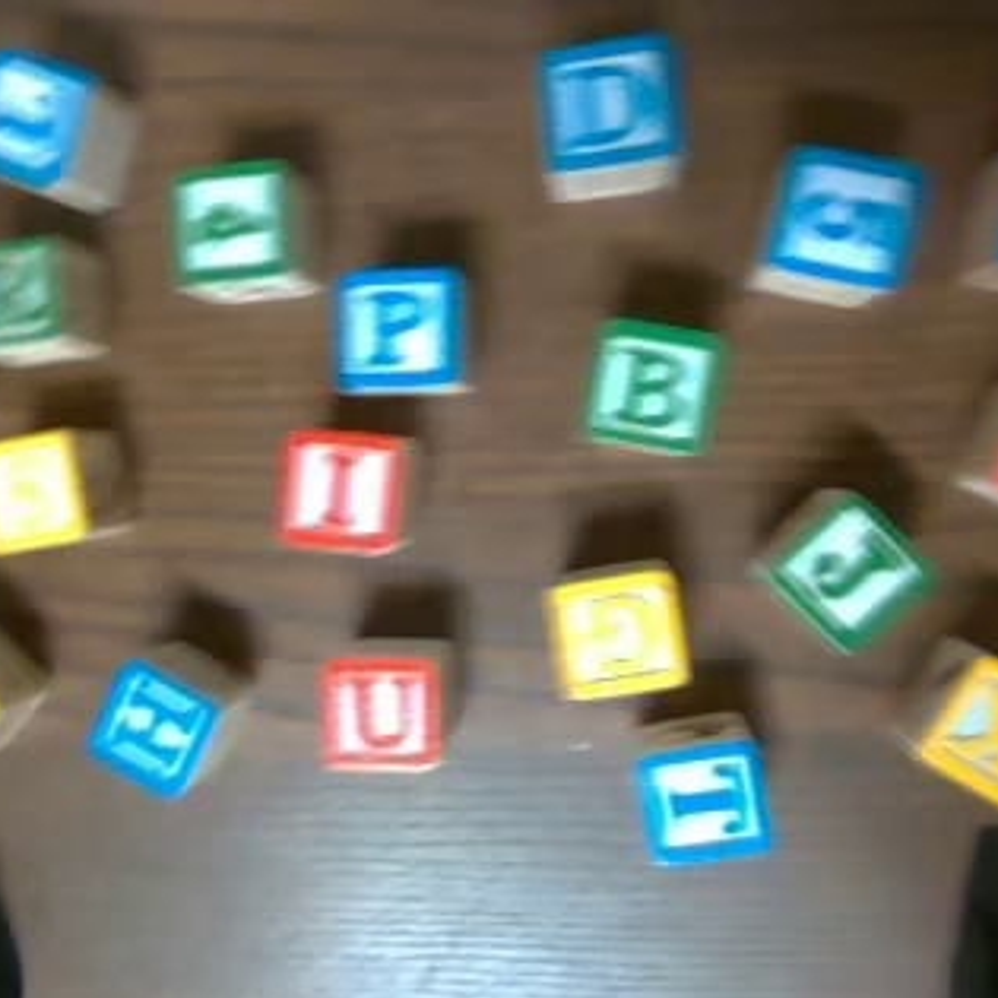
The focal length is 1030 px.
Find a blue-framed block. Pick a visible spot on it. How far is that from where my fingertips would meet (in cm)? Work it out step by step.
Where the fingertips would meet: pixel (453, 943), depth ~ 9.5 cm
Blue-framed block: pixel (397, 305), depth ~ 26.4 cm
Forward = object depth - fingertip depth = 26.4 - 9.5 = 16.9 cm
Right of the fingertips ~ -1.5 cm
Down from the fingertips ~ -10.1 cm
Distance = sqrt(forward**2 + right**2 + down**2) = sqrt(16.9**2 + (-1.5)**2 + (-10.1)**2) = 19.7 cm
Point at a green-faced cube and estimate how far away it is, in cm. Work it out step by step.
Position in the image: (841, 565)
Opposite edges: (793, 518), (892, 616)
Size in pixels = sqrt((892 - 793)**2 + (616 - 518)**2) = 139 px
Actual size ~ 3.4 cm
Distance from the camera = focal length * actual size / size in pixels = 1030 * 3.4 / 139 = 25.2 cm
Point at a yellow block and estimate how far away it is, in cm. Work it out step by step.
Position in the image: (616, 616)
Opposite edges: (556, 643), (681, 622)
Size in pixels = sqrt((681 - 556)**2 + (643 - 622)**2) = 127 px
Actual size ~ 3.2 cm
Distance from the camera = focal length * actual size / size in pixels = 1030 * 3.2 / 127 = 26.0 cm
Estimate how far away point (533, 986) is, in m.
0.308
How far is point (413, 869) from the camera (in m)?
0.310
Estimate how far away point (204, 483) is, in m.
0.308
